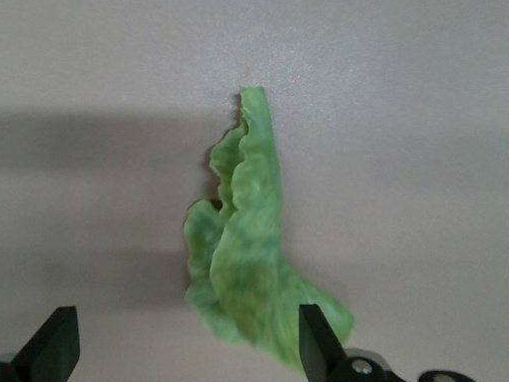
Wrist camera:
TCP approach offset of the lettuce located at (251, 245) (centimetres)	2.8
end effector line-up move for the lettuce located at (251, 245) (centimetres)	2.9 to the right / 2.0 up
